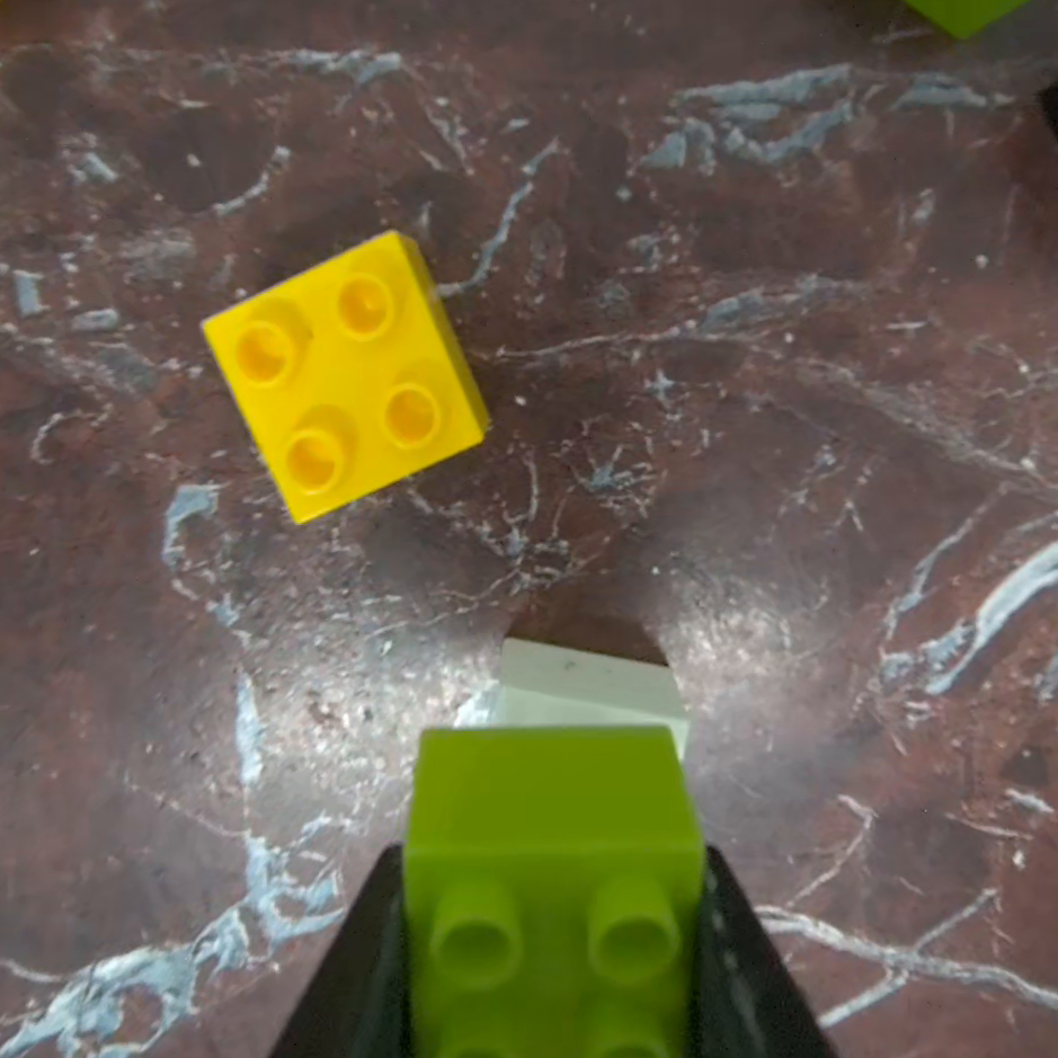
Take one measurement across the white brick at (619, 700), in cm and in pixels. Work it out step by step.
Real size ≈ 3.3 cm
Edges: (500, 681), (686, 711)
Apparent size = sqrt((686 - 500)^2 + (711 - 681)^2) = 188 px
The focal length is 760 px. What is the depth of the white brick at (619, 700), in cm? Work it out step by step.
Distance from the camera = focal length * real size / apparent size = 760 * 3.3 / 188 = 13.3 cm
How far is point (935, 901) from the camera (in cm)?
15.2
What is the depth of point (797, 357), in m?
0.13
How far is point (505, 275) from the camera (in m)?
0.13
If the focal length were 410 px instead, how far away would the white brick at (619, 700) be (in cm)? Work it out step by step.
Distance from the camera = focal length * real size / apparent size = 410 * 3.3 / 188 = 7.2 cm
